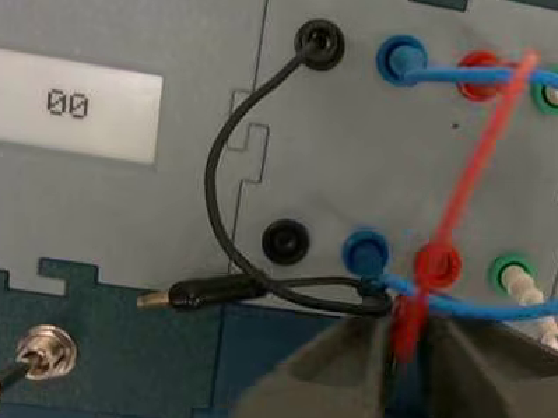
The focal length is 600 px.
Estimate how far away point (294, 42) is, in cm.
16.2
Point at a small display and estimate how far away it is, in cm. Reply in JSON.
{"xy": [53, 102], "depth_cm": 16.1}
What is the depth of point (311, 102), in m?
0.166
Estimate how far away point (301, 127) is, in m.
0.168
